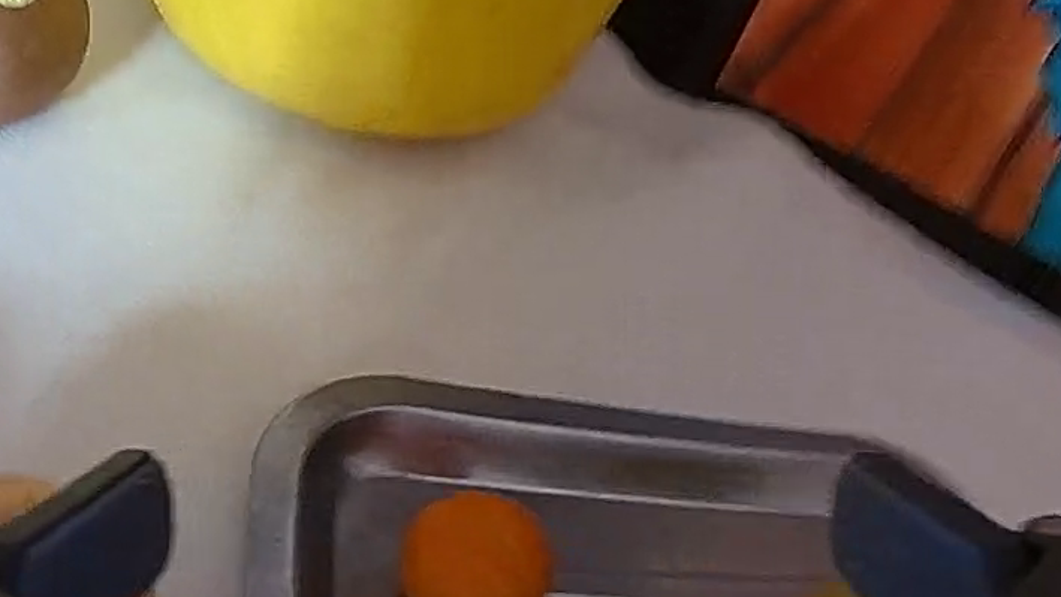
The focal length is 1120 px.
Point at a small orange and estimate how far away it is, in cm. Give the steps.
Location: (478, 552)
Edge pixels: (401, 566), (551, 566)
Span in pixels = 551 − 401 = 150 px
Real span ≈ 3.2 cm
Distance = focal length × real span / span in pixels = 1120 × 3.2 / 150 = 23.9 cm
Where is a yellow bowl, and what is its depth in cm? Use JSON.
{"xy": [379, 26], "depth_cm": 32.5}
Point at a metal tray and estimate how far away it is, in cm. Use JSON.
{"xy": [686, 531], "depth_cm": 28.0}
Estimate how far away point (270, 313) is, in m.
0.299
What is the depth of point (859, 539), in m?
0.122
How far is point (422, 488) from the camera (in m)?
0.266
